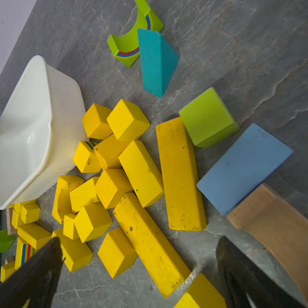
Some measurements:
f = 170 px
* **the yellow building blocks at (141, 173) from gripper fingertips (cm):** 9
